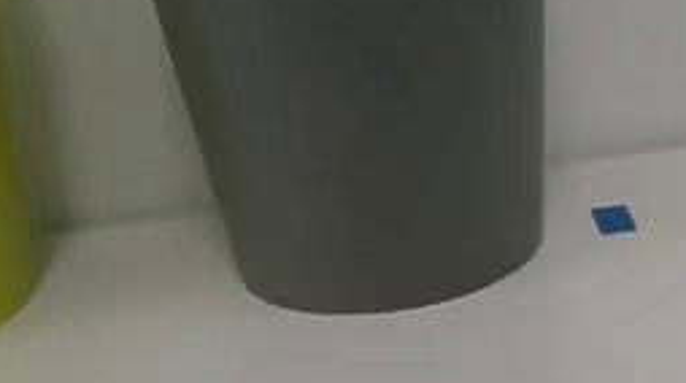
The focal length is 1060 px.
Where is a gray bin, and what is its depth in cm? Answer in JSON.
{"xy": [355, 39], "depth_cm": 42.4}
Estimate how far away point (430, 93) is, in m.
0.441
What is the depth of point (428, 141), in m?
0.449
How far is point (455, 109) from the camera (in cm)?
44.8
